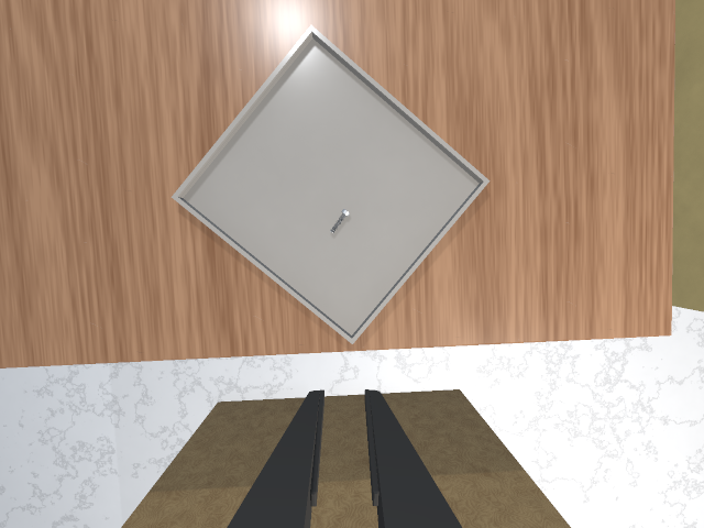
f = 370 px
the tray at x=326, y=168 L/R of the gripper ... Left
the bolt at x=340, y=219 vs the spot at x=499, y=221 closer to fingers ... The bolt at x=340, y=219
the spot at x=440, y=249 L/R of the gripper ... Right
